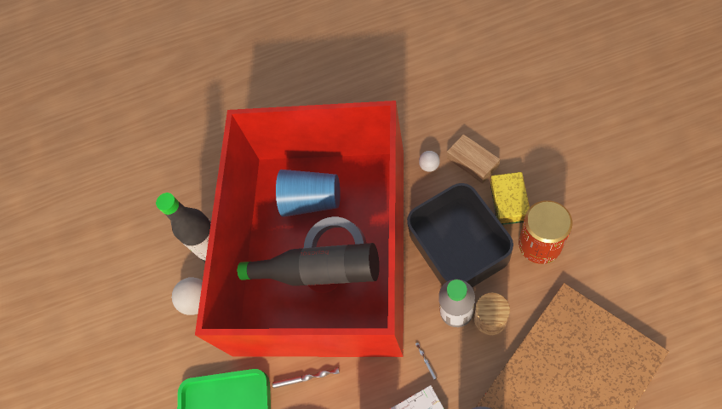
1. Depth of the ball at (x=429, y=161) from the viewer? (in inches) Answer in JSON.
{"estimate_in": 43.9}
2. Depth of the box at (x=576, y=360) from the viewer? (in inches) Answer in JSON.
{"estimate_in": 37.3}
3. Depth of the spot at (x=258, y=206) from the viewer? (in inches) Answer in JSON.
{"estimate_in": 45.8}
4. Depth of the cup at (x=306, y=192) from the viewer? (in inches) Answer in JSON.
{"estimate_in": 42.3}
